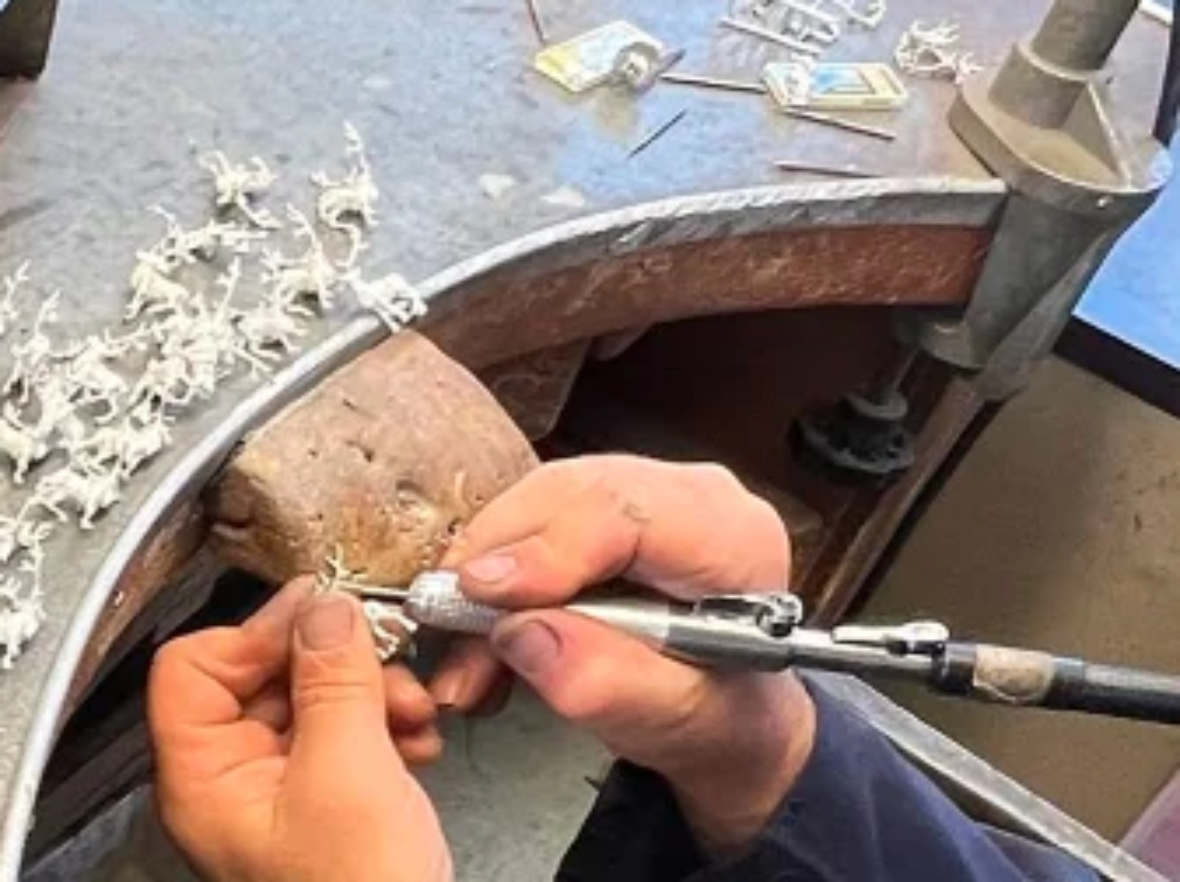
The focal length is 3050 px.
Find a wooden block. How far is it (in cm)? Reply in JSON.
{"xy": [369, 470], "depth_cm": 99.0}
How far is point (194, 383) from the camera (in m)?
0.99
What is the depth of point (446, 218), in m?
1.08
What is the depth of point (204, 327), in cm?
101.0
